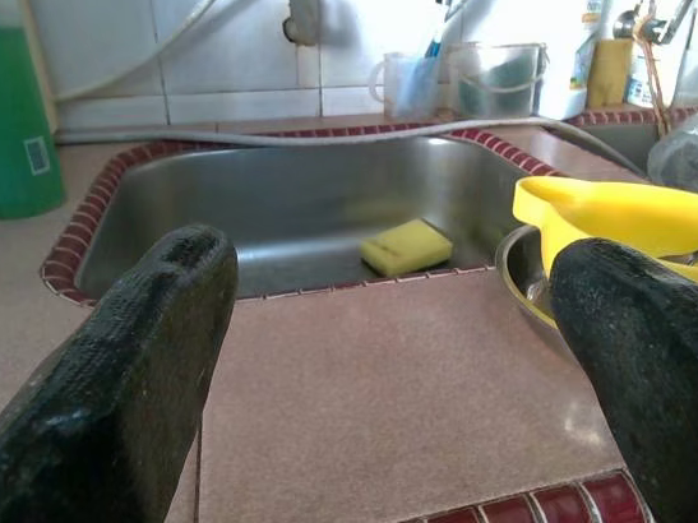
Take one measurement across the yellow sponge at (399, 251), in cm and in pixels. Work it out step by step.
Actual span ≈ 10.4 cm
Edges: (366, 265), (444, 235)
Span in pixels = √((444 − 366)² + (265 − 235)²) = 84 px
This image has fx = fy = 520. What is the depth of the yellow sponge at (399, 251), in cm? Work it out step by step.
Depth = focal length × actual span / span in pixels = 520 × 10.4 / 84 = 64.4 cm
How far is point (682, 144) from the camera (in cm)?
66.2
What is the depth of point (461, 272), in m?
0.319
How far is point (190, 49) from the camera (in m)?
0.603
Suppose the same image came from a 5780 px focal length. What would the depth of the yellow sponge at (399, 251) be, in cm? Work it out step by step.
Depth = focal length × actual span / span in pixels = 5780 × 10.4 / 84 = 715.6 cm
